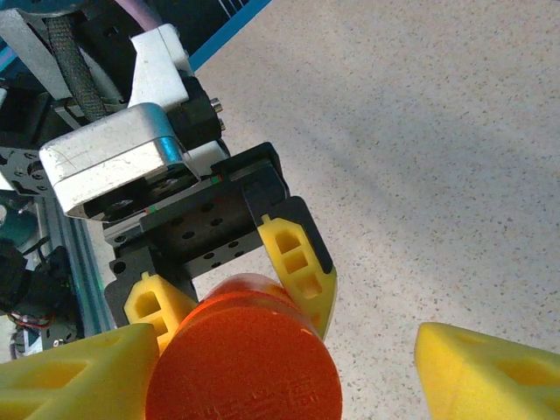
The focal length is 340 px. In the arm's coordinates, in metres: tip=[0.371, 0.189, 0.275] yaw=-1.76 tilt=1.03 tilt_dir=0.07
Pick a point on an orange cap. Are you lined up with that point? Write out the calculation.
Orange cap: at (246, 358)
Going straight down, the gripper lands at: (286, 340)
Error right in the picture ≈ -0.007 m
Error up in the picture ≈ -0.005 m
Picture right, in the arm's axes = (cos(yaw), sin(yaw)) = (cos(-1.76), sin(-1.76)) = (-0.188, -0.982)
Picture up, in the arm's axes = (-sin(yaw), cos(yaw)) = (0.982, -0.188)
Move = error right × picture right + error up × picture up = -0.007 × (-0.188, -0.982) + (-0.005) × (0.982, -0.188) = (-0.004, 0.008) m
Target = tip + move = (0.371, 0.189) + (-0.004, 0.008) = (0.367, 0.197) m
Distance to move = √((-0.004)² + 0.008²) = 0.009 m
Lined up (within 0.02 m)? 0.009 < 0.02, so yes
